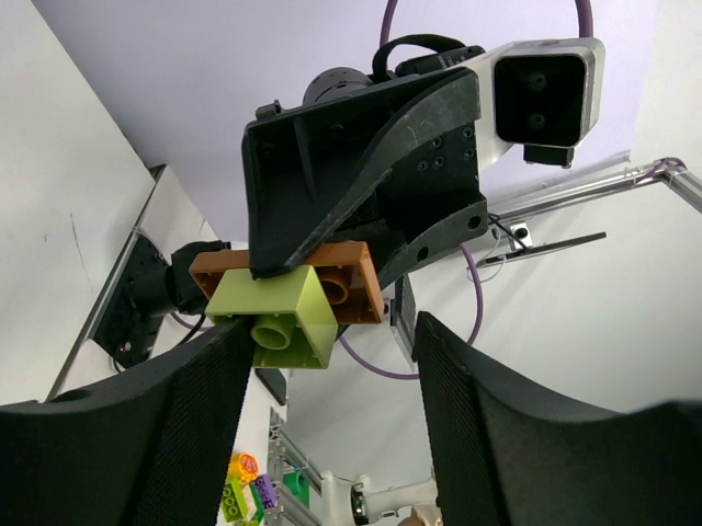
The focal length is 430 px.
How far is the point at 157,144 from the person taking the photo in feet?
2.415

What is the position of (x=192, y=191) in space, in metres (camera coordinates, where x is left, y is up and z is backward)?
(0.297, 0.141, -0.810)

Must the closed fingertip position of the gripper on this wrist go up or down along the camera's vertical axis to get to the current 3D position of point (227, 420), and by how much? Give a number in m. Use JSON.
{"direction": "down", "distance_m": 0.027}

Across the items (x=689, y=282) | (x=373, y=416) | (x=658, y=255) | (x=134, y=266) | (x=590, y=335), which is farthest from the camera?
(x=373, y=416)

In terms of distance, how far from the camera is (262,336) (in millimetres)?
136

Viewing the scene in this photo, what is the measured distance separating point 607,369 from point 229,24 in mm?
1548

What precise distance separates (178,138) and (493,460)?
77.7 cm

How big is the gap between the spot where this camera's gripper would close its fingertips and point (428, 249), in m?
0.072

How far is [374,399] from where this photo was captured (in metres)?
1.563

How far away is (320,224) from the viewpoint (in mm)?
138

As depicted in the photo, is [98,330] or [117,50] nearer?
[98,330]

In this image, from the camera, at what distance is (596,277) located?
1.152 meters

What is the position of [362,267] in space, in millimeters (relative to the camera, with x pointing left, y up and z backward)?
(-4, -1, -131)

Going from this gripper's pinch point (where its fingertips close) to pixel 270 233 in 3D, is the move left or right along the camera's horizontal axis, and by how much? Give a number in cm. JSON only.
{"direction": "left", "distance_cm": 2.0}

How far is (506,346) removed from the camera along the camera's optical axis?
4.376 feet

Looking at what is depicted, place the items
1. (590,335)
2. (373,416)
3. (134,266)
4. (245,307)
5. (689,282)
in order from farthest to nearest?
(373,416), (590,335), (689,282), (134,266), (245,307)

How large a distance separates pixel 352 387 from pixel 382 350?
223 millimetres

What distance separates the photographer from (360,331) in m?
1.288

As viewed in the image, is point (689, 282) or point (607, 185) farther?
point (689, 282)

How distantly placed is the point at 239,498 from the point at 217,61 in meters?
0.687

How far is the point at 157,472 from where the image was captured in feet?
0.261

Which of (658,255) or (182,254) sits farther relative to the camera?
(658,255)

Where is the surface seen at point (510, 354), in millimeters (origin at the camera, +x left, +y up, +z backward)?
(-513, -283, -1364)

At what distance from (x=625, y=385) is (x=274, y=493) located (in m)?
1.408

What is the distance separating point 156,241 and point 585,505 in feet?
2.328

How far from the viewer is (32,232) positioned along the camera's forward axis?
0.450 m

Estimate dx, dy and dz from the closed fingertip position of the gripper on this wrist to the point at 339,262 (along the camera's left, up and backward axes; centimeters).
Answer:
(-0.3, 1.9, 1.9)
